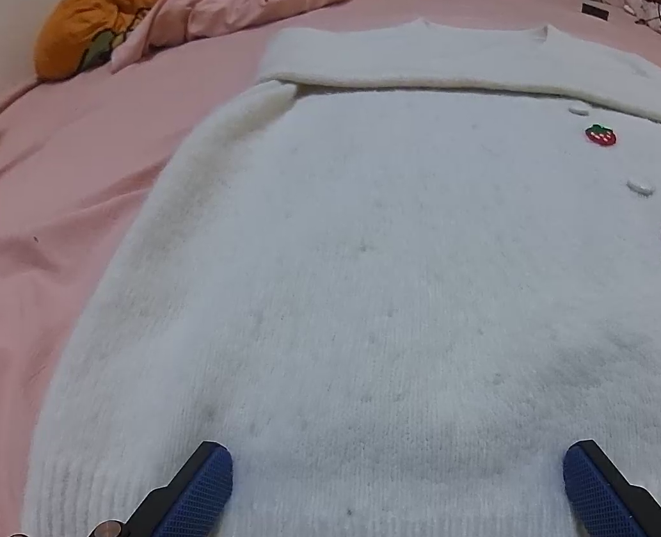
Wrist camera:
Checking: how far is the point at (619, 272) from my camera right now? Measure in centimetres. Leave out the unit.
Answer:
11.9
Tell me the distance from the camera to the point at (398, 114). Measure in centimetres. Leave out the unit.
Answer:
22.2
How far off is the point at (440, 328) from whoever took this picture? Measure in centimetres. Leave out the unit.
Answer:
11.5
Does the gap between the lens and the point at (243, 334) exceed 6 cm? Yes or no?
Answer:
Yes.
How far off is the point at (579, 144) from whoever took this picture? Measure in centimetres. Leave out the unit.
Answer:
18.5
